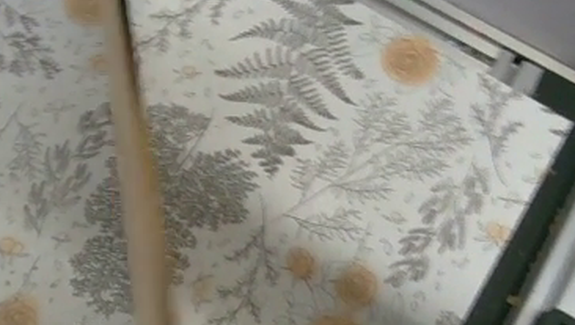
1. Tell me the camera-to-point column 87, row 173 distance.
Roughly 45.5 cm from the viewpoint.
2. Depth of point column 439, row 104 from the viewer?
About 49.7 cm from the camera.
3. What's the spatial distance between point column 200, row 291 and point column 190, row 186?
roughly 7.3 cm
